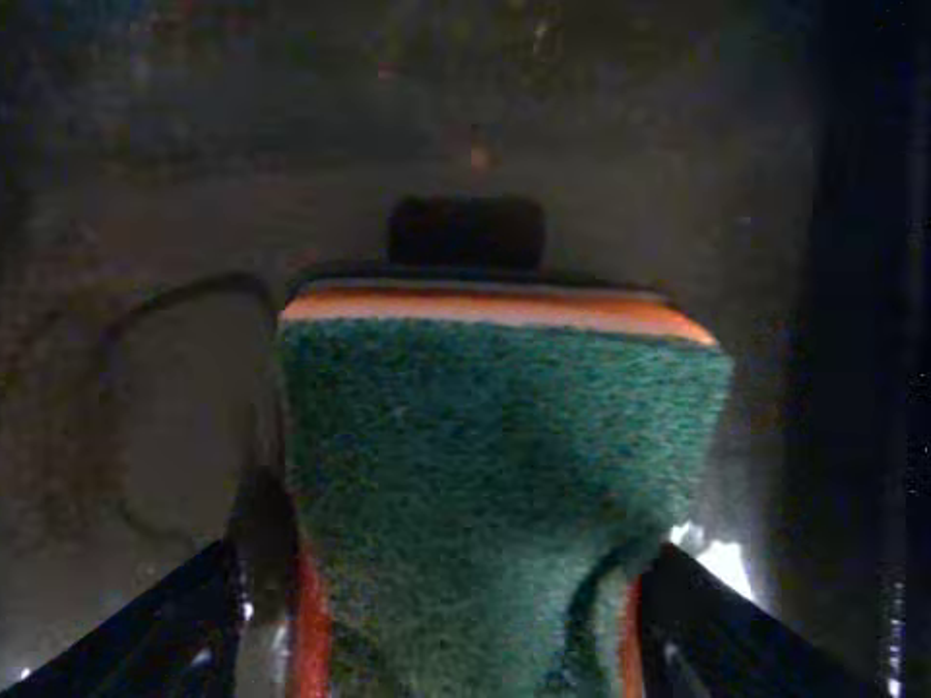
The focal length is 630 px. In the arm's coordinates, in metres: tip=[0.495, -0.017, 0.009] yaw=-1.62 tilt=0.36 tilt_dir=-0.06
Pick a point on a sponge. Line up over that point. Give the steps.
Sponge: pixel (499, 443)
Where the gripper would land: (434, 573)
Error right in the picture ≈ 0.008 m
Error up in the picture ≈ 0.024 m
Picture right, in the arm's axes = (cos(yaw), sin(yaw)) = (cos(-1.62), sin(-1.62)) = (-0.049, -0.999)
Picture up, in the arm's axes = (-sin(yaw), cos(yaw)) = (0.999, -0.049)
Move = error right × picture right + error up × picture up = 0.008 × (-0.049, -0.999) + 0.024 × (0.999, -0.049) = (0.024, -0.009) m
New position = tip + move = (0.495, -0.017) + (0.024, -0.009) = (0.519, -0.026) m
Distance to move = √(0.024² + (-0.009)²) = 0.026 m
Lined up already (within 0.02 m)? 0.026 ≥ 0.02, so no
